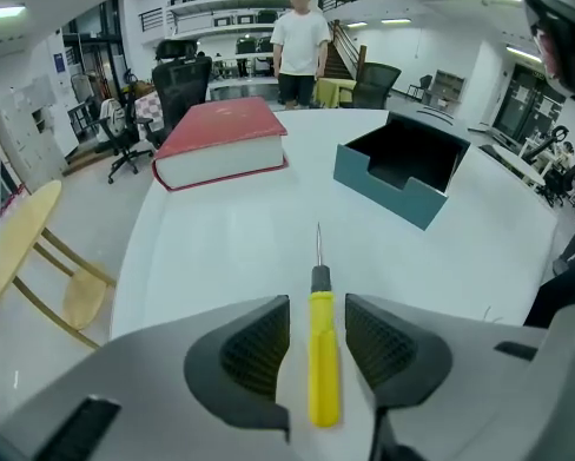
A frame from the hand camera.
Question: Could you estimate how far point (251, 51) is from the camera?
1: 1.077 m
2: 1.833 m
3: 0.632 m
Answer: 2

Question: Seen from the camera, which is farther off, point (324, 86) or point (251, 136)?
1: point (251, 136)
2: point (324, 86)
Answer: 2

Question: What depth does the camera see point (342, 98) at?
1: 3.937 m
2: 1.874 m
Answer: 2

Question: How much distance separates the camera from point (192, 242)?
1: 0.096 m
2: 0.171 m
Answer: 2

